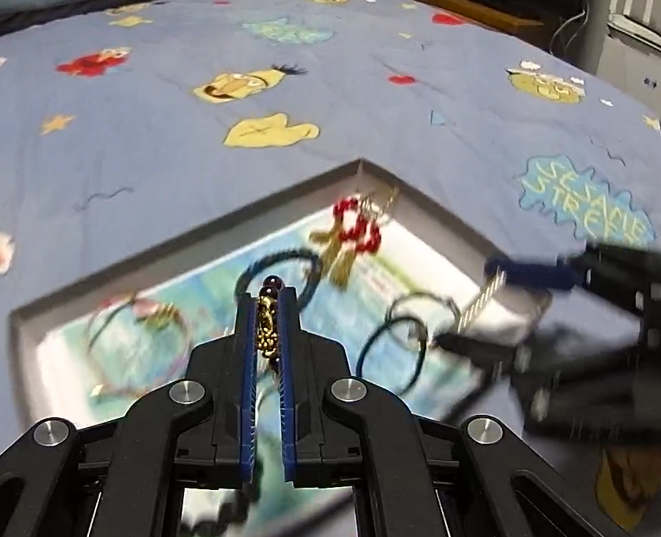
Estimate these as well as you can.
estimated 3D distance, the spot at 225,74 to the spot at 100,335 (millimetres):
426
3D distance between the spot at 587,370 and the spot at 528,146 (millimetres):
357
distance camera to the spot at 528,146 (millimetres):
445
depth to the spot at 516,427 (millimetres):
227
